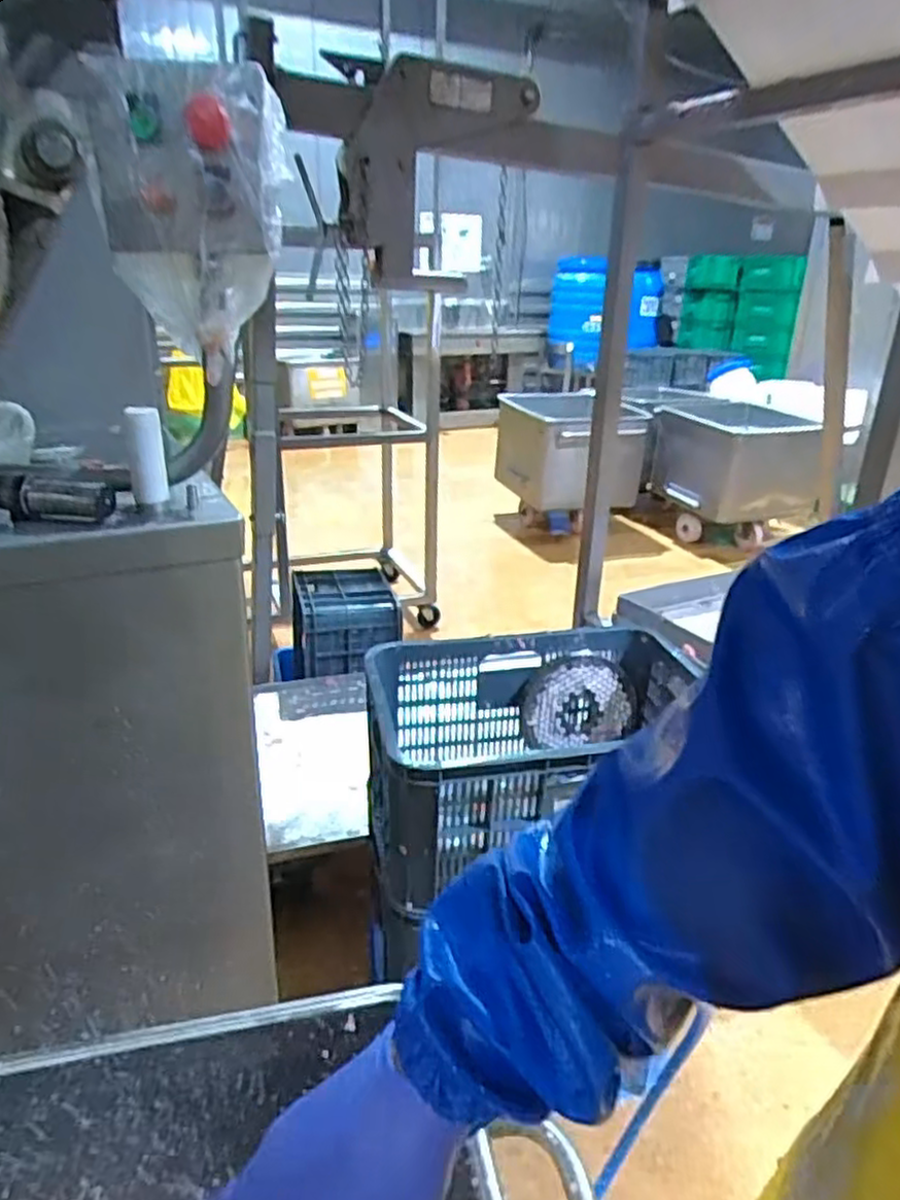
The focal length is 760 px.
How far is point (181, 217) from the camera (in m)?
0.697
